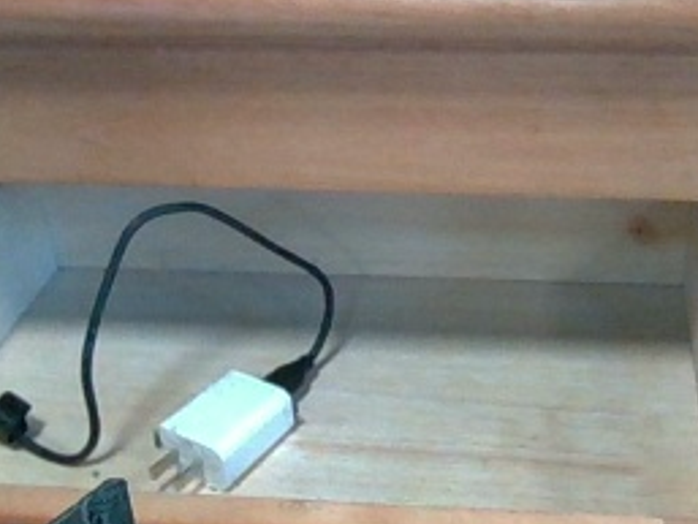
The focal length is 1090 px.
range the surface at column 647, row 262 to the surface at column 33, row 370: 301mm
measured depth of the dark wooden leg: Dark wooden leg not found
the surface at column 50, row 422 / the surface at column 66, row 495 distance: 200mm
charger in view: Yep
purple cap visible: Nope
